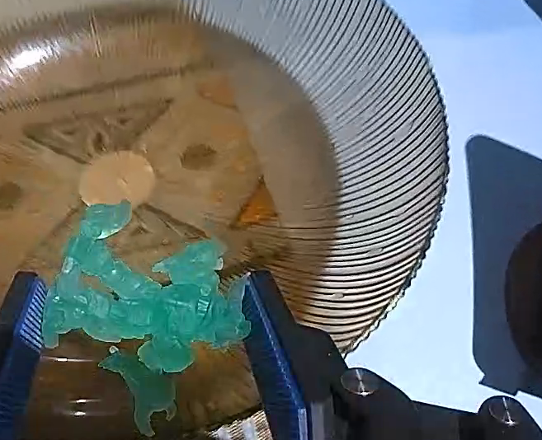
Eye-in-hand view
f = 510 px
The estimated depth of point (179, 38) from the camera is twenty-nine centimetres.
The estimated depth of point (482, 63) from the camera is thirty-one centimetres.
The estimated depth of point (121, 195) from the camera is twenty-three centimetres.
The estimated depth of point (254, 64) from the camera is twenty-eight centimetres.
